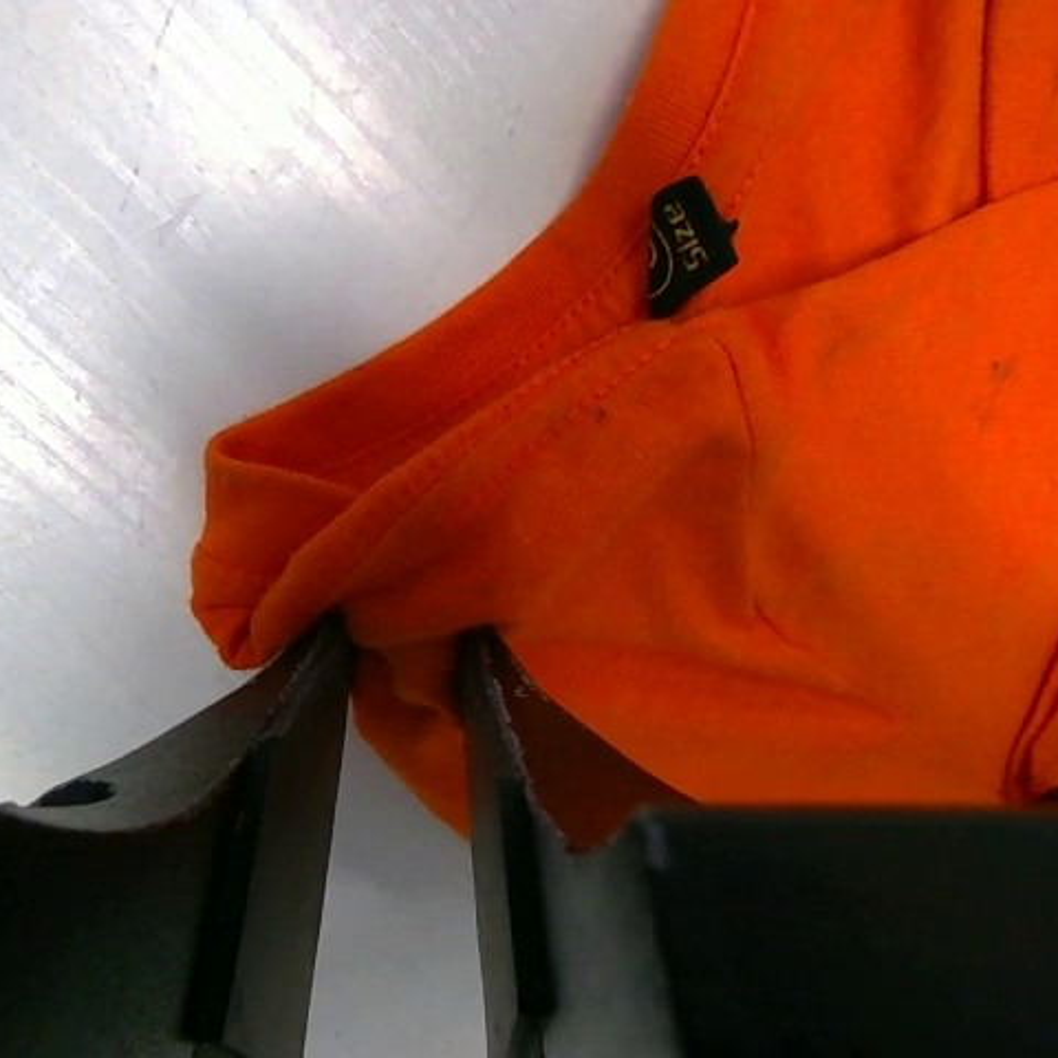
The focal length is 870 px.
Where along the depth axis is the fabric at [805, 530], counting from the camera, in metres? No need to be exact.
About 0.16 metres.

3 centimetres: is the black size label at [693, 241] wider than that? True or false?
False.

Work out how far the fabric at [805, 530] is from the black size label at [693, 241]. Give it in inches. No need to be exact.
About 2 inches.

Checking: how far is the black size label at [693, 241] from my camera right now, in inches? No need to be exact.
About 5 inches.

